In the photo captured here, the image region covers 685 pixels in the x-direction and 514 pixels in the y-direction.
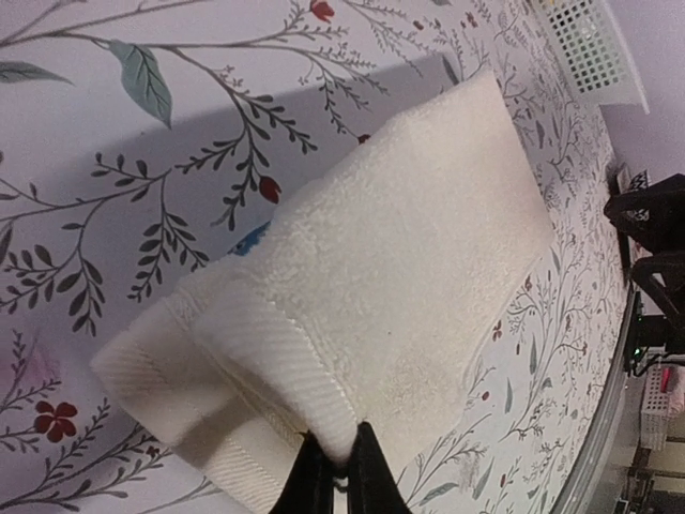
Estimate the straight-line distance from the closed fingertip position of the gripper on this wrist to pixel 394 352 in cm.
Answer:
5.4

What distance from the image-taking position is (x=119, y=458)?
8.8 centimetres

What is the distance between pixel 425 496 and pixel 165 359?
0.514 ft

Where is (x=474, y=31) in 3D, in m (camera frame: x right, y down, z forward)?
(0.112, -0.182, 0.251)

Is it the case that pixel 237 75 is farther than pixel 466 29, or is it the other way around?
pixel 466 29

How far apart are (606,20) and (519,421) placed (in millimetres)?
454

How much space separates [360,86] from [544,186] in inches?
8.38

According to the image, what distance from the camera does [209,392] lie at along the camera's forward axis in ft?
0.326

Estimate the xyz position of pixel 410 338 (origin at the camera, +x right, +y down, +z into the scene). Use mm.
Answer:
(30, 37, 150)

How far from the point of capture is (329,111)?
0.151 meters

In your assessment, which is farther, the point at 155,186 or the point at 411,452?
the point at 411,452

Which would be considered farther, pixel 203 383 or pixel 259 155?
pixel 259 155

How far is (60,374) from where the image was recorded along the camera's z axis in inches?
3.22

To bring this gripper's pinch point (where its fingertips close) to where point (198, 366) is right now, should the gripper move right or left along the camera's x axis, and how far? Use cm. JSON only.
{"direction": "left", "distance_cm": 4.1}

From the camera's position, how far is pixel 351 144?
15.6cm

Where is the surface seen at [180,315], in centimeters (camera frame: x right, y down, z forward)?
(-4.5, 1.8, 9.6)

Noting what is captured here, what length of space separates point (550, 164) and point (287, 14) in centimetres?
28.0

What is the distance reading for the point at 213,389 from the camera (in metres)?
0.100

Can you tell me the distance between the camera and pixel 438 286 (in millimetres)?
164

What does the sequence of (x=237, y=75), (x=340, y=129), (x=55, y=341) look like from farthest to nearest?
(x=340, y=129)
(x=237, y=75)
(x=55, y=341)

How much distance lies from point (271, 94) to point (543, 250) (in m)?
0.235

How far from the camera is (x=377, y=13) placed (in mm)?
179

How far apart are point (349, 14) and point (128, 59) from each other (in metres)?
0.118

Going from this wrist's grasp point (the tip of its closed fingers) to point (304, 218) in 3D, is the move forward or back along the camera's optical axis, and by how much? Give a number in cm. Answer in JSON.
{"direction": "forward", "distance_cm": 3.0}

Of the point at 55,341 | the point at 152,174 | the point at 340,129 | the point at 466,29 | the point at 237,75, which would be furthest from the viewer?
the point at 466,29

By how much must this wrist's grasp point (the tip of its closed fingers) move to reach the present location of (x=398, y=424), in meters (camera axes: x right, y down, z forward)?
(0.026, 0.024, 0.052)

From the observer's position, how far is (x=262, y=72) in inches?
5.22
